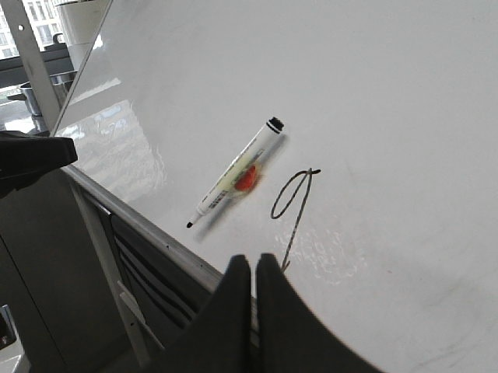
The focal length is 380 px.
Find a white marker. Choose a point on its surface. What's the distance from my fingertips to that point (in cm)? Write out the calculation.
Where the fingertips would meet: pixel (254, 281), depth: about 11.7 cm
White marker: pixel (267, 135), depth: about 33.8 cm
Ahead = object depth - fingertip depth = 33.8 - 11.7 = 22.1 cm
Right of the fingertips: about 1.3 cm
Down from the fingertips: about -7.0 cm
Total distance = sqrt(ahead^2 + right^2 + down^2) = sqrt(22.1^2 + 1.3^2 + (-7.0)^2) = 23.2 cm
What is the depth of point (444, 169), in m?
0.249
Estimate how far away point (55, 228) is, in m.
1.137
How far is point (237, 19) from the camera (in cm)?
45.3
